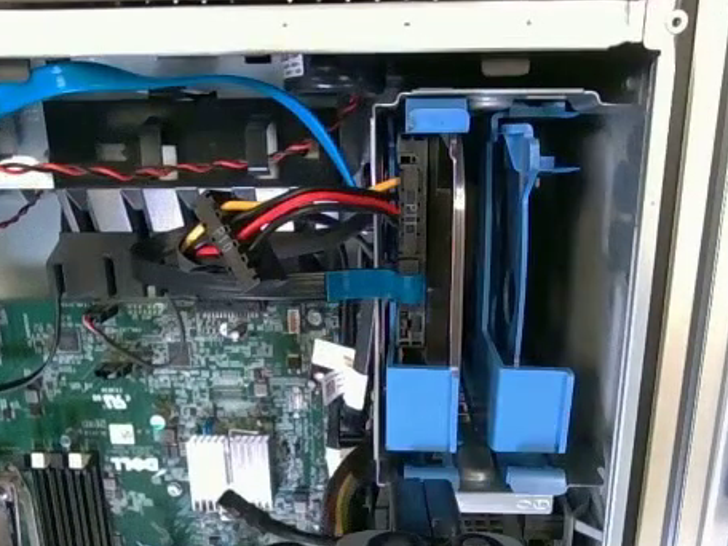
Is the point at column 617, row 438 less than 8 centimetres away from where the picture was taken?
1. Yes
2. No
2. No

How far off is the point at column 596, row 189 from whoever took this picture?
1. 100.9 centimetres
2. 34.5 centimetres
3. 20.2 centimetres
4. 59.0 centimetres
3. 20.2 centimetres

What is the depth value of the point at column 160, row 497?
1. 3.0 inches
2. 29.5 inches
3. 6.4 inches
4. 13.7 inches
4. 13.7 inches

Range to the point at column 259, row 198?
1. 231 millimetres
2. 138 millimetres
1. 231 millimetres

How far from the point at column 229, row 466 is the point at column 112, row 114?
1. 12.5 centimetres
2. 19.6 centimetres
2. 19.6 centimetres

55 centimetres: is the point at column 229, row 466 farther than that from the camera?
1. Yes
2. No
2. No

